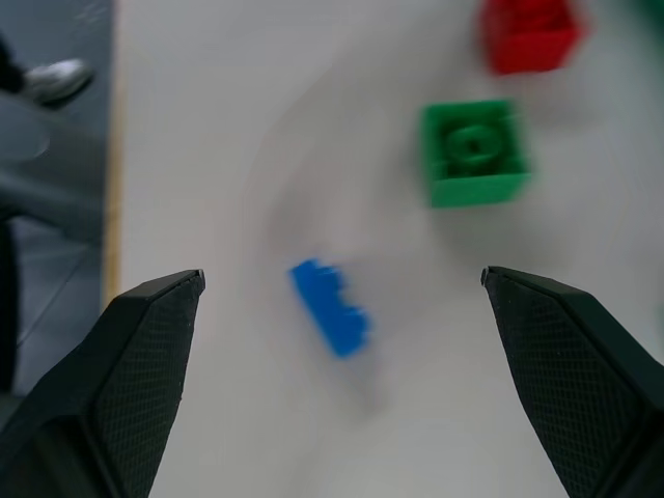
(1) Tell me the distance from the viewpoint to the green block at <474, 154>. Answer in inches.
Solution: 6.9 inches
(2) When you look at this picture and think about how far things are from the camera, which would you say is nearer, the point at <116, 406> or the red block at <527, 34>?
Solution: the point at <116, 406>
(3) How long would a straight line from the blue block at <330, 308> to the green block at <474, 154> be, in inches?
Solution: 3.6 inches
